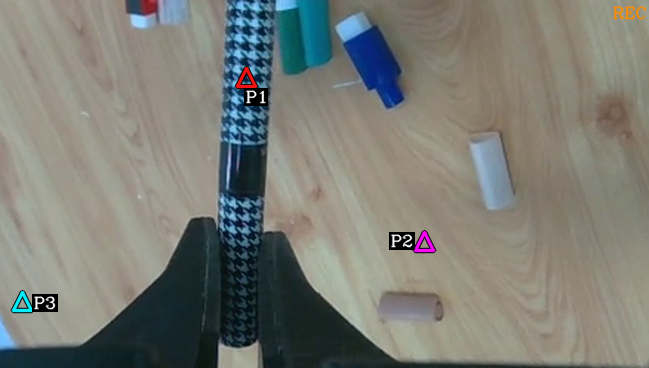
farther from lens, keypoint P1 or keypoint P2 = keypoint P2
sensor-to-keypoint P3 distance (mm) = 567
